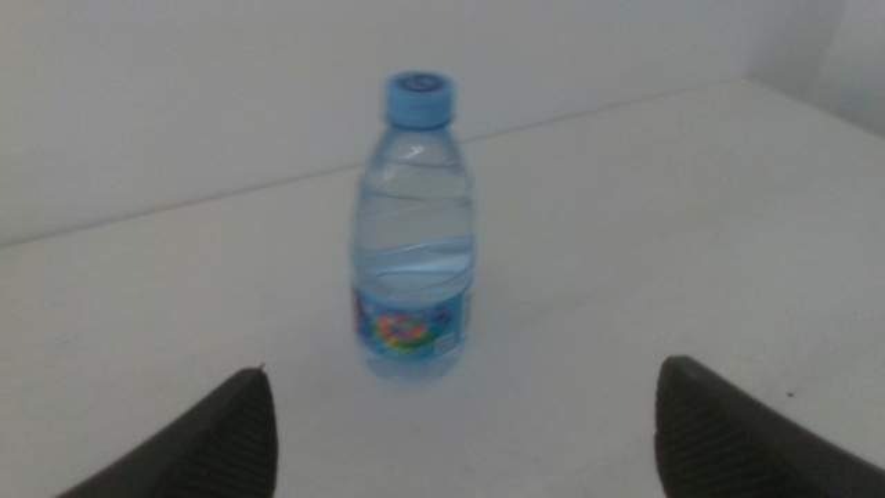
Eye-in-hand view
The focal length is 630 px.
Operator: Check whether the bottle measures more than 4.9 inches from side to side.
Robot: no
